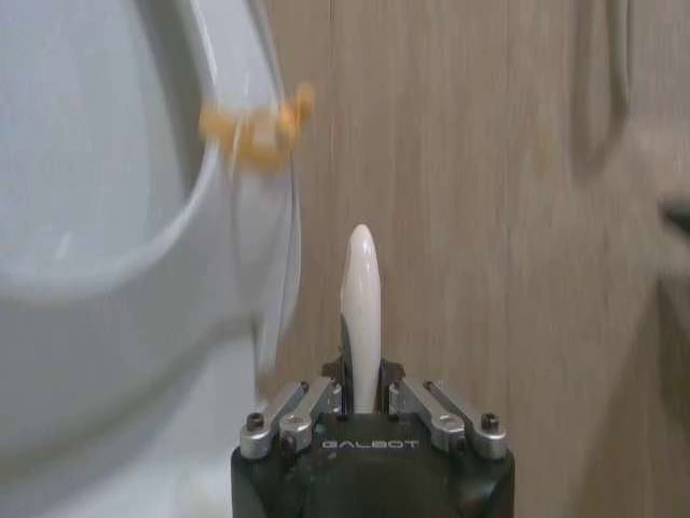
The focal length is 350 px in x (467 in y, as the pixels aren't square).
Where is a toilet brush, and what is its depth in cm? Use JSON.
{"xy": [361, 312], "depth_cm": 19.2}
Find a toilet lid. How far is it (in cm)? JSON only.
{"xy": [232, 162], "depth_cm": 26.1}
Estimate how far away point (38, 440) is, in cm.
18.1
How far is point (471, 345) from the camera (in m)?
0.51
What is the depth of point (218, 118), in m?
0.26
